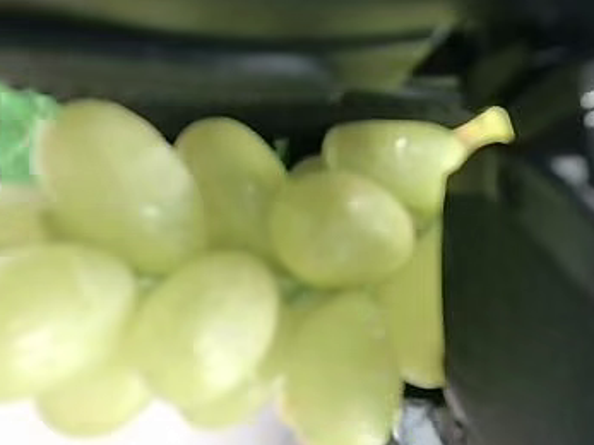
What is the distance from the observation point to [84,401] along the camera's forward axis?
0.237ft

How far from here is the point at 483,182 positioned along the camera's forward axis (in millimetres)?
63

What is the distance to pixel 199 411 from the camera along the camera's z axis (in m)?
0.081

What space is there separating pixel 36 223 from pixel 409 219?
0.185 feet

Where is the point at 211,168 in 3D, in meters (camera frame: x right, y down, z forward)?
(-0.013, -0.008, 0.084)

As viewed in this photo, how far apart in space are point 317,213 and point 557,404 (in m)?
0.041

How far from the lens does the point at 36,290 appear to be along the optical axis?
0.066 metres

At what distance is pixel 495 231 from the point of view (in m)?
0.064

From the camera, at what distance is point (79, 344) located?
67 mm

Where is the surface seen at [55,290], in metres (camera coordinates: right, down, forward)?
(-0.032, 0.009, 0.067)

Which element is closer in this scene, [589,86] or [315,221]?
[589,86]

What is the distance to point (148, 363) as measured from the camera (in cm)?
7.3

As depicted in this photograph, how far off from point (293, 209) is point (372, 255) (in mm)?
14

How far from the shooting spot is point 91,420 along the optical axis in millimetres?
75

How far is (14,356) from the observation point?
6.3cm

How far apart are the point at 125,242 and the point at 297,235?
0.084 feet

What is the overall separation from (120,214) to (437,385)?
55 mm

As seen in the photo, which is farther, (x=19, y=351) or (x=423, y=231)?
(x=423, y=231)

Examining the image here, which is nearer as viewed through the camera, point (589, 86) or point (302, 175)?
point (589, 86)

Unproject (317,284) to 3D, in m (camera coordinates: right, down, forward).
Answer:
(0.003, 0.010, 0.085)
